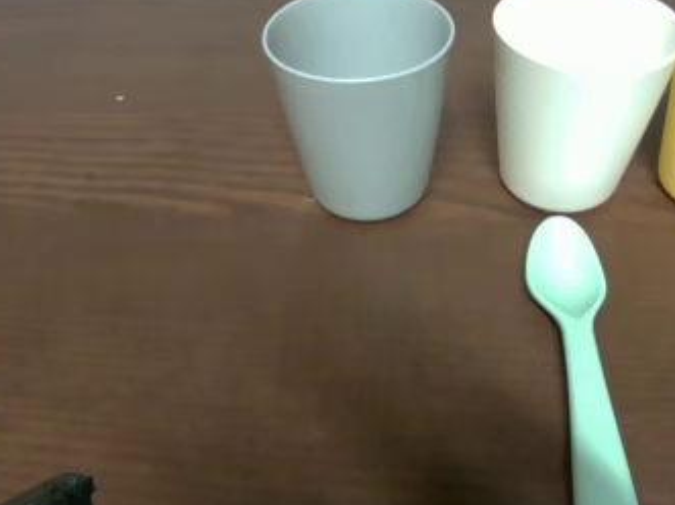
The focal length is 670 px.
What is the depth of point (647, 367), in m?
0.258
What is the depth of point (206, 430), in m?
0.242
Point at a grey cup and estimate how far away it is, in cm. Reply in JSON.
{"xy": [355, 39], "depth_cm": 30.1}
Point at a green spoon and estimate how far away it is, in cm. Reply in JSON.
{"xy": [565, 269], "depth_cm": 28.1}
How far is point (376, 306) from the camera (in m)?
0.280
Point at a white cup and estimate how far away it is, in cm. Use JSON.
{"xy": [588, 33], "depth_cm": 30.4}
